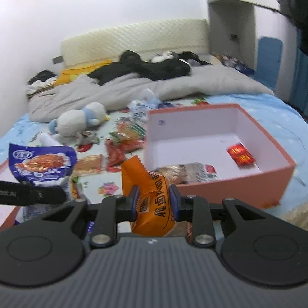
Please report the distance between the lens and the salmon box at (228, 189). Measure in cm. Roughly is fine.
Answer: Around 28 cm.
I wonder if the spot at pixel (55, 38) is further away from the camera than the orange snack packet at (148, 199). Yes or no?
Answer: Yes
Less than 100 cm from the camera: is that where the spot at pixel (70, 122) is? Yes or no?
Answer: Yes
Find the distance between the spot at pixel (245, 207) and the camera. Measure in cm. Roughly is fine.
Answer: Somewhere near 8 cm.
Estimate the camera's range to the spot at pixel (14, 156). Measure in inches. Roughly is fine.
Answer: I'd say 8 in.
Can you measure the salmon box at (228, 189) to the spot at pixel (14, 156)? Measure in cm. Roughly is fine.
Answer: Approximately 35 cm.
